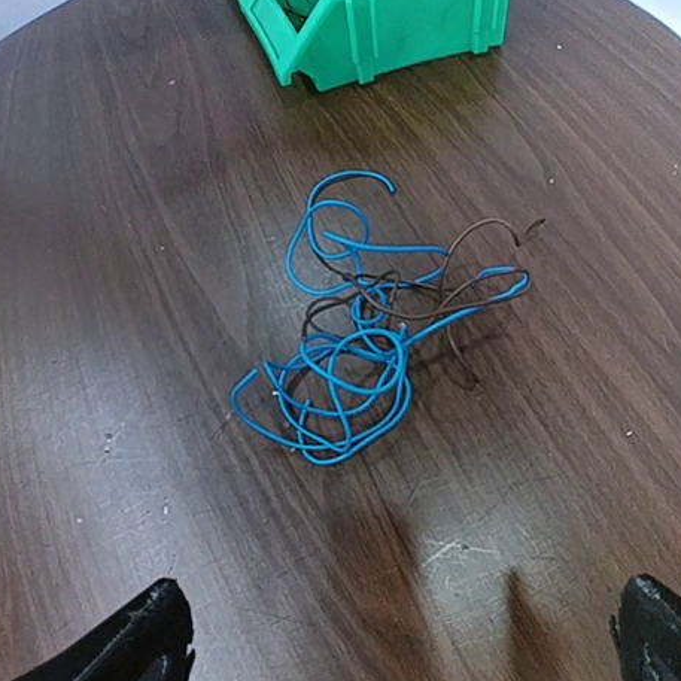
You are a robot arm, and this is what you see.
So is the green bin at 341,37 left of the fingers, or right of them?
=> left
To point directly at the green bin at 341,37, which way does the arm need to shift in the wrist camera view, upward or downward?
=> up
How much reach is still needed along the approach axis to get level with the green bin at 341,37? Round it.
=> approx. 10 inches
